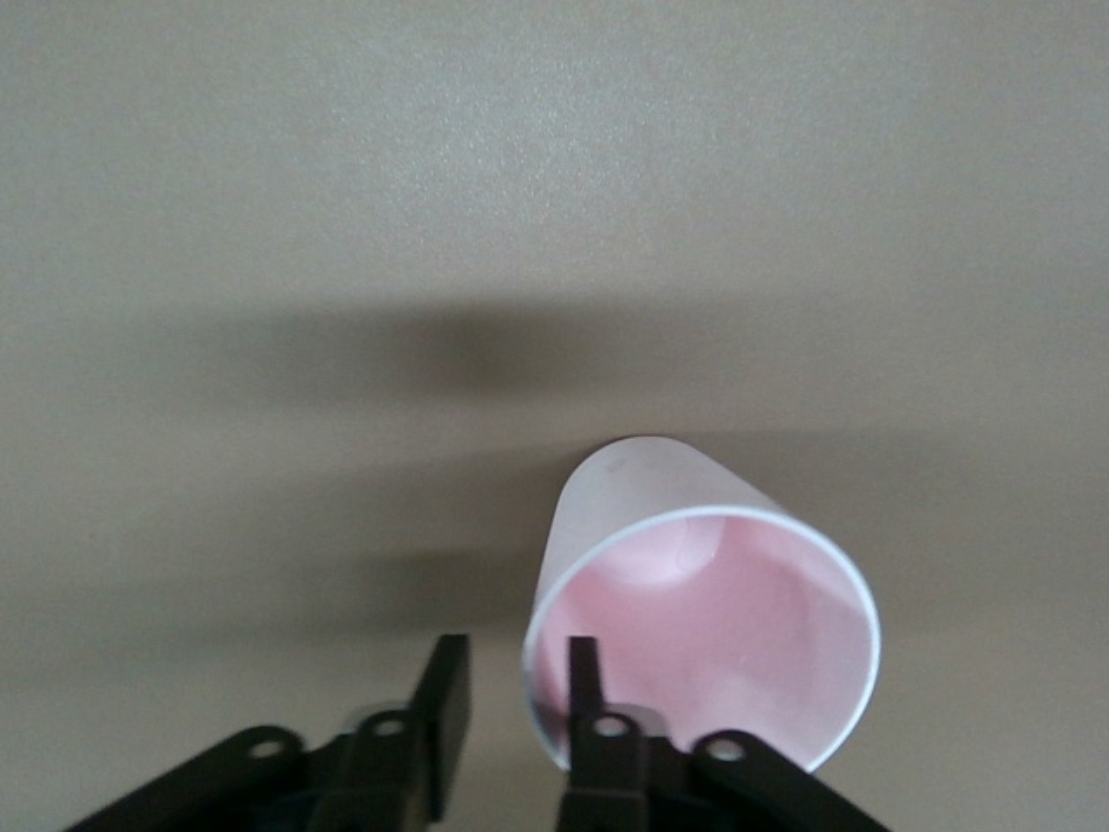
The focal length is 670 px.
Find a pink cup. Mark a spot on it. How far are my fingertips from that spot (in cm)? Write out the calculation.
Where the fingertips would meet: pixel (517, 677), depth ≈ 16.4 cm
Pink cup: pixel (733, 619), depth ≈ 19.5 cm
Ahead = object depth - fingertip depth = 19.5 - 16.4 = 3.1 cm
Right of the fingertips ≈ 6.1 cm
Down from the fingertips ≈ -0.5 cm
Distance = sqrt(ahead^2 + right^2 + down^2) = sqrt(3.1^2 + 6.1^2 + (-0.5)^2) = 6.9 cm
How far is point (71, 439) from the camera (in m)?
0.200
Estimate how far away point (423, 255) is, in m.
0.194
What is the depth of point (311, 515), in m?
0.212
